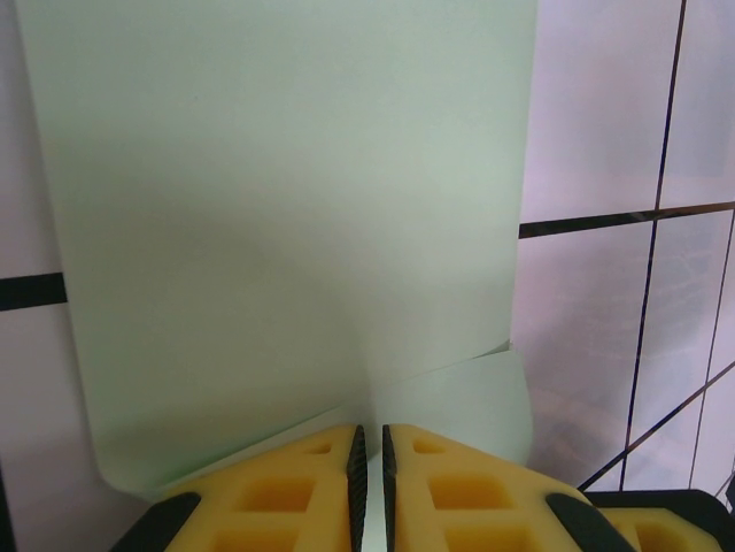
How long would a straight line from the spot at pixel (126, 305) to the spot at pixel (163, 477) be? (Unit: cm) 2.8 cm
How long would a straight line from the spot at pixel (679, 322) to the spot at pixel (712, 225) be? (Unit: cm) 5.0 cm
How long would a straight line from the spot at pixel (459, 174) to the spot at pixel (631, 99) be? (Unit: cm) 8.5 cm
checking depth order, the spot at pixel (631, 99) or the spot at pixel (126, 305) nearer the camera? The spot at pixel (126, 305)
